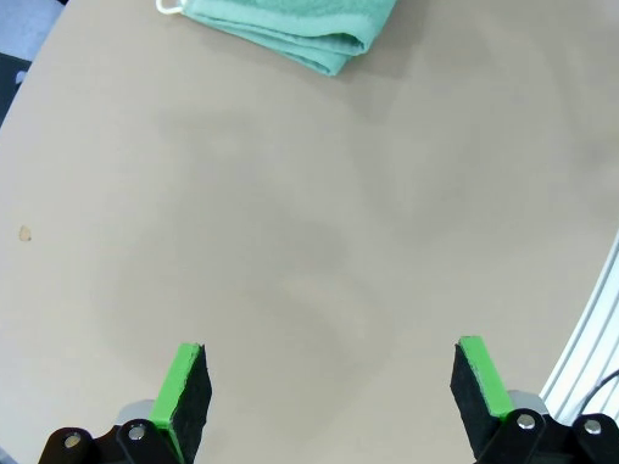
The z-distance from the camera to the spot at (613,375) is 43.2 centimeters.
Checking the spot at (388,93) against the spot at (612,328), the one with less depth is the spot at (388,93).
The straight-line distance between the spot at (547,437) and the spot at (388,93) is 30.4 centimeters.
